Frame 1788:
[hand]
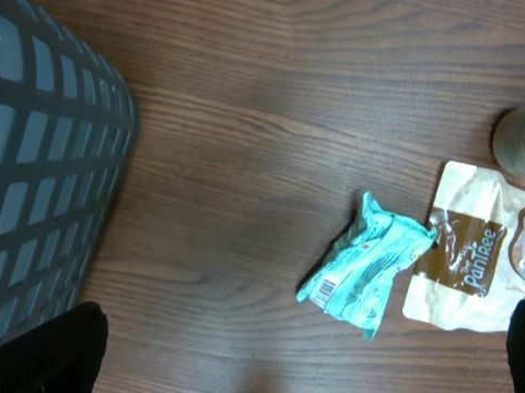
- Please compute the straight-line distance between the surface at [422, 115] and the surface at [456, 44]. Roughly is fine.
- 70 millimeters
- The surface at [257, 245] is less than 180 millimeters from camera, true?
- no
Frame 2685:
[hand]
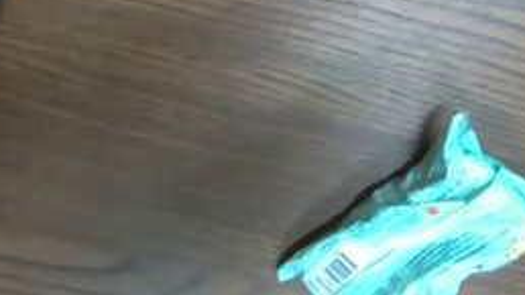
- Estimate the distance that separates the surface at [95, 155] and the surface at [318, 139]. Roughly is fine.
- 114 millimeters
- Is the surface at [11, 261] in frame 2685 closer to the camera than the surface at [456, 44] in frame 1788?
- no
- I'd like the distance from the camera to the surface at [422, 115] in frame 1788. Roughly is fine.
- 314 millimeters
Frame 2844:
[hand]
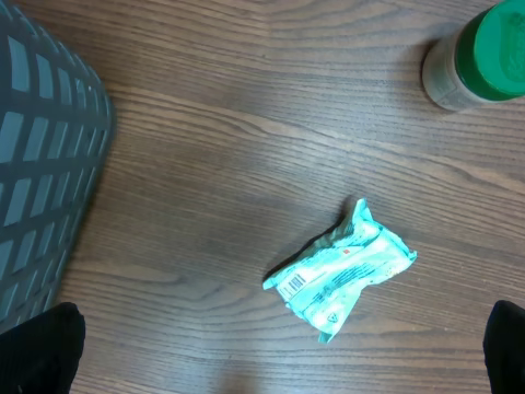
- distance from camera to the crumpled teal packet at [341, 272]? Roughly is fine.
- 315 millimeters
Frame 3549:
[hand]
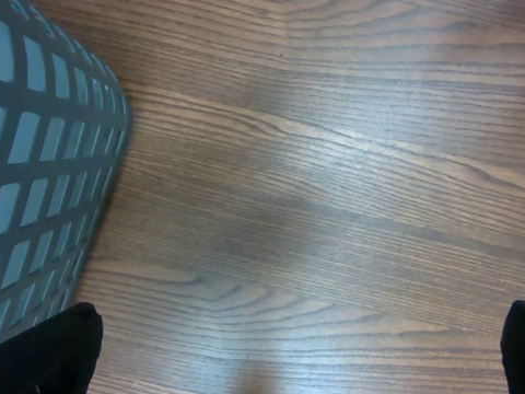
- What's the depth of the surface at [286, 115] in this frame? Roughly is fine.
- 322 millimeters
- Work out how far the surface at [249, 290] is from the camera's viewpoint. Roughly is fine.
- 345 millimeters
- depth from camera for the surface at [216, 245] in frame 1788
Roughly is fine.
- 345 millimeters
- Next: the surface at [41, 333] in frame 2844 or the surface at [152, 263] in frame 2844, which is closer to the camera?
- the surface at [41, 333] in frame 2844
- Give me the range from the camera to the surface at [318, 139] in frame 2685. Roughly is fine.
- 334 millimeters
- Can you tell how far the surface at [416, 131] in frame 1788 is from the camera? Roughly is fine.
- 316 millimeters
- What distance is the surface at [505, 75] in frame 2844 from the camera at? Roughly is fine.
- 235 millimeters
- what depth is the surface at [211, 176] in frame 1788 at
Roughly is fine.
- 337 millimeters
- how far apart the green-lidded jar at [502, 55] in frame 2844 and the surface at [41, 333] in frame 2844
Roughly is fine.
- 290 millimeters
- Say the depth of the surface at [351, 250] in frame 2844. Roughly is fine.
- 308 millimeters
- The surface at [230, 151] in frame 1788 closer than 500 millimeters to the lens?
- yes
